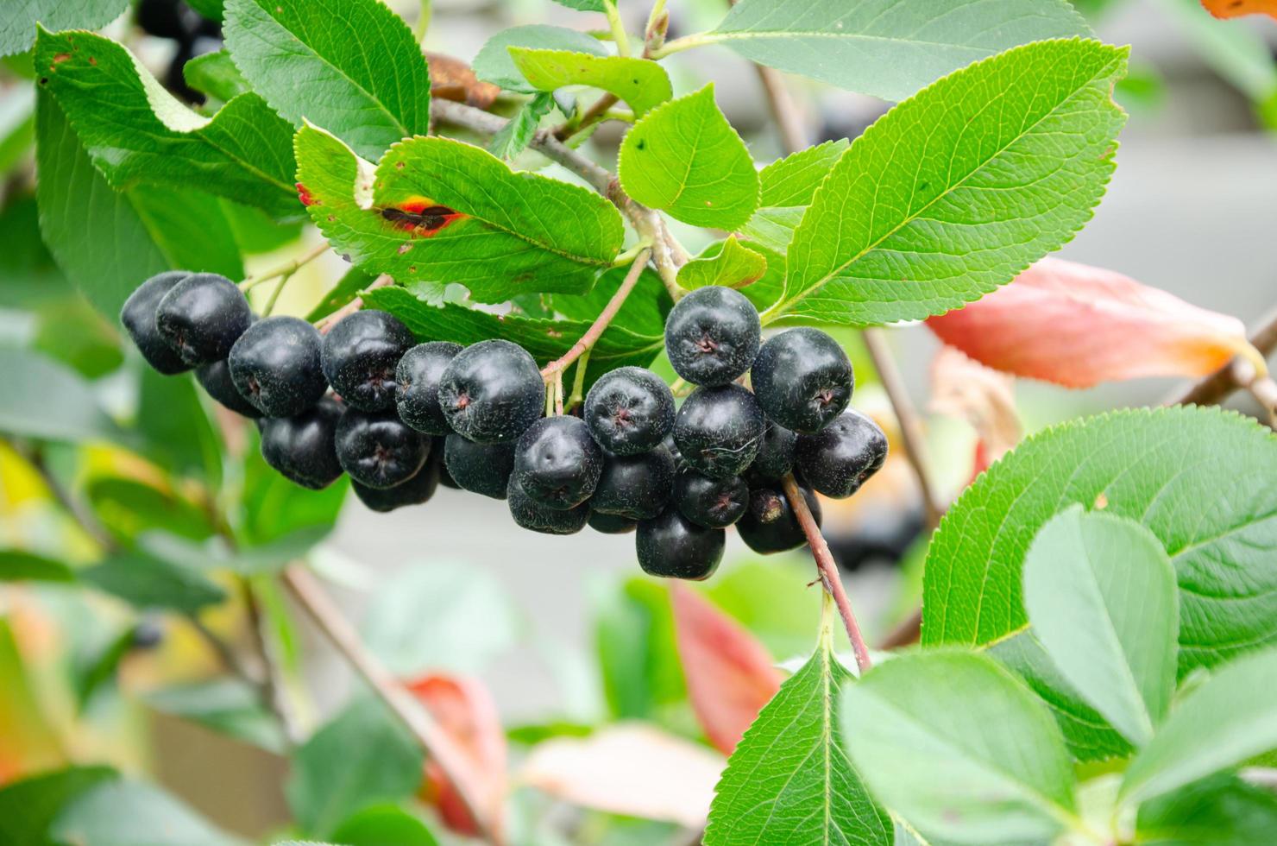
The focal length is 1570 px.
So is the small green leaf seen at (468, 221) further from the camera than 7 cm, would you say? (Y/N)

Y.

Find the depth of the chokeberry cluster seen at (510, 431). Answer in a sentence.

Its depth is about 16.3 cm.

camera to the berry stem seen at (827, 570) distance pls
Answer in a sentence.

The berry stem seen at (827, 570) sits about 16.5 cm away.

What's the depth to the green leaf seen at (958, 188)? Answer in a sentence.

I'd estimate 16.2 cm.

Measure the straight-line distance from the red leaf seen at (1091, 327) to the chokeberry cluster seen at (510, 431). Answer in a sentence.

I get 8.9 cm.

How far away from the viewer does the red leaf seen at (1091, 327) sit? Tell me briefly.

Depth: 21.0 cm.

